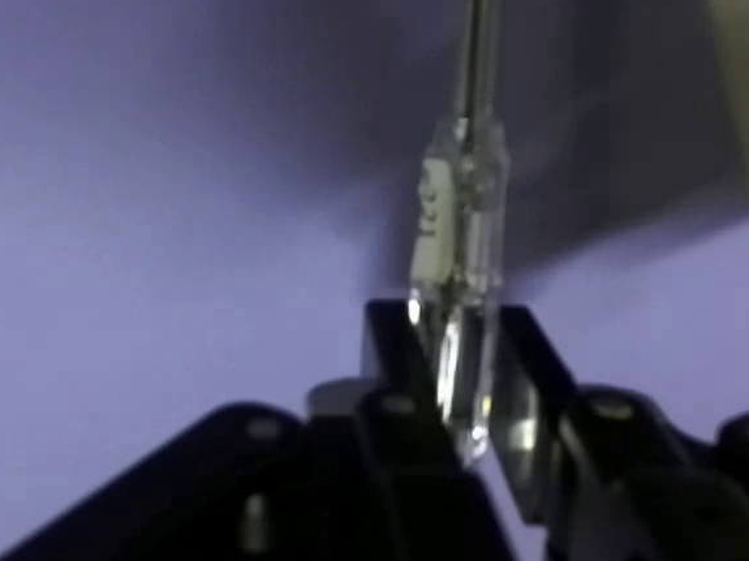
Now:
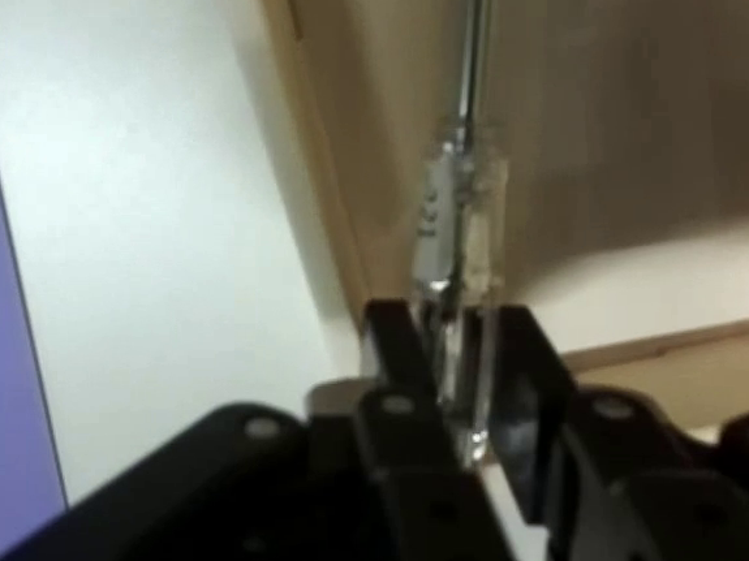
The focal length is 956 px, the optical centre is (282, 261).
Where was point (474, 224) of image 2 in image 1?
moved
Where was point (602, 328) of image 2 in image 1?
out of view
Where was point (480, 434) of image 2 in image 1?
moved
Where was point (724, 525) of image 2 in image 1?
on the gripper
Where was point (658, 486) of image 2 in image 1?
on the gripper
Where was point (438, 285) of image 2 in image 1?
moved
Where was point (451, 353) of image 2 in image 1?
moved
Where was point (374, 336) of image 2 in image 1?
on the gripper
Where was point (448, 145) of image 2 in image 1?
moved
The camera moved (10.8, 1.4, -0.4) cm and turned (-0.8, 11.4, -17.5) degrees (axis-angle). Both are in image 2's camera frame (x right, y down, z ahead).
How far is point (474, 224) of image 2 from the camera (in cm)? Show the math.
Match in image 1: it moved, so can't triangulate
Depth by eye: about 16.4 cm
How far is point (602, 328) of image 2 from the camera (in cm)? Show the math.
Match in image 1: out of view, so can't triangulate
Depth by eye: about 19.4 cm
